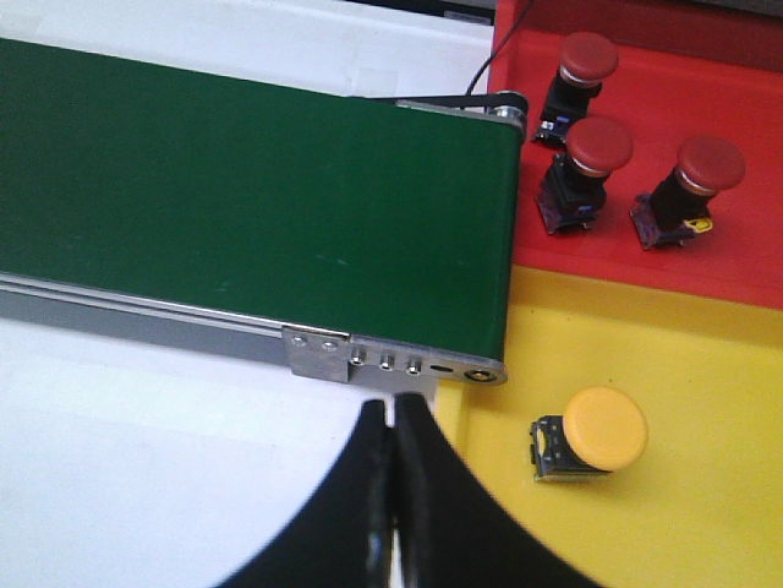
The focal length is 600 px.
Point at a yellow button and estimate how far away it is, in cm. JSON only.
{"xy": [604, 425], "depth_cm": 27.4}
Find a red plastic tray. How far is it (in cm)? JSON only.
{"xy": [667, 97], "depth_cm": 47.4}
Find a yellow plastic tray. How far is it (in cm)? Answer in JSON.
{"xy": [691, 517], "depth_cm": 33.2}
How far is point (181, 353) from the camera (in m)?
0.359
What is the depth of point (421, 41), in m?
0.484
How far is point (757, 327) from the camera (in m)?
0.370
